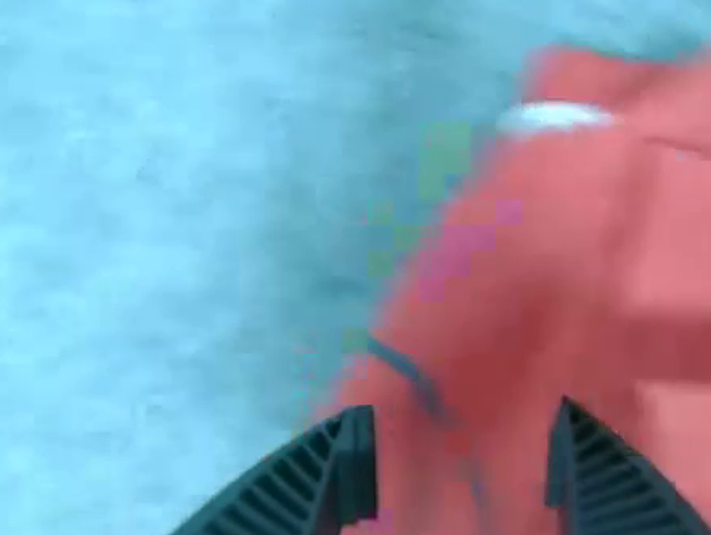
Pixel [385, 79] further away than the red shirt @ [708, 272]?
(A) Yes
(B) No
A
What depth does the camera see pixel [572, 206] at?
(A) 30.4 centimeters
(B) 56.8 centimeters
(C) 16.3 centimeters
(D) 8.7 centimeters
C
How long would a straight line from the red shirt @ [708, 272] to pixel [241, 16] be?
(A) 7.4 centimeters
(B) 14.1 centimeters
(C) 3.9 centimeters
B
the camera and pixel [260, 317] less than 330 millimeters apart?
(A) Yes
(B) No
A
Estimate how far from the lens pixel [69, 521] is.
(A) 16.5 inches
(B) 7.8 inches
B
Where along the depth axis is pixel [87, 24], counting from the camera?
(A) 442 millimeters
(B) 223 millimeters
B
